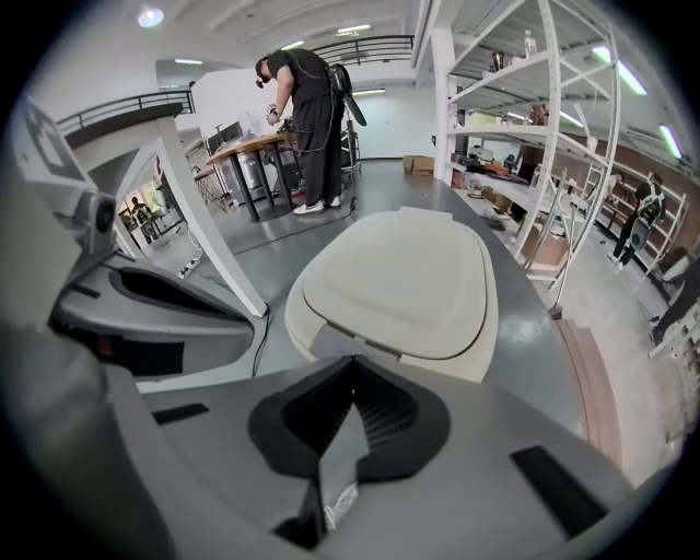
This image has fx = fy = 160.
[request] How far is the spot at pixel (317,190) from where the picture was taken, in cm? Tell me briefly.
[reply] Roughly 130 cm from the viewpoint.
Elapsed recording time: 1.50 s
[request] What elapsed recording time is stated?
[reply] The stated elapsed recording time is 1.50 s.
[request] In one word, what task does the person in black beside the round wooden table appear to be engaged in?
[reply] Manipulation
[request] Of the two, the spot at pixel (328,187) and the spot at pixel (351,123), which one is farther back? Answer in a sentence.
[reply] My answer is the spot at pixel (351,123).
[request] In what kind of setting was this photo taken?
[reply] The photo was taken in a large indoor workshop or laboratory space with a smooth grey floor and white metal shelving.
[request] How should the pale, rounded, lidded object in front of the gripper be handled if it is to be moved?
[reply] It should be held securely from both sides and kept level so that the lid does not swing open.
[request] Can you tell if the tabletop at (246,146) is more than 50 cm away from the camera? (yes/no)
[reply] Yes
